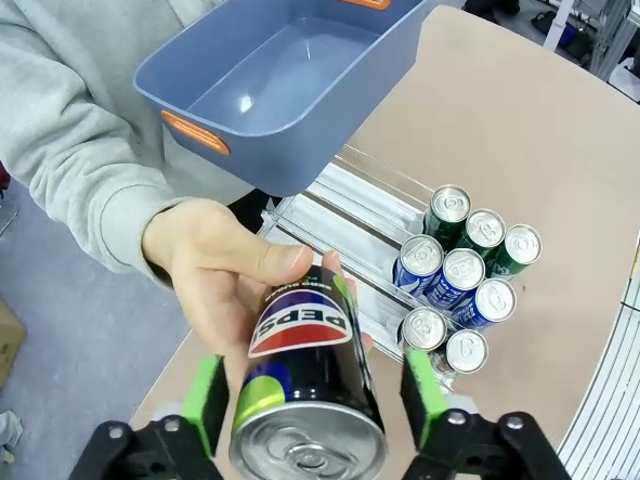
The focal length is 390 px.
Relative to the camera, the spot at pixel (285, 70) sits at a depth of 43 cm.
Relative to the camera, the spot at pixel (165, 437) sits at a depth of 9 cm.
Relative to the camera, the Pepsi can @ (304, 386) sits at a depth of 11 cm.
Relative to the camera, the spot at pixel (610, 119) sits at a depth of 64 cm.
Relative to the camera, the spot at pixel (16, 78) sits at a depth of 29 cm.
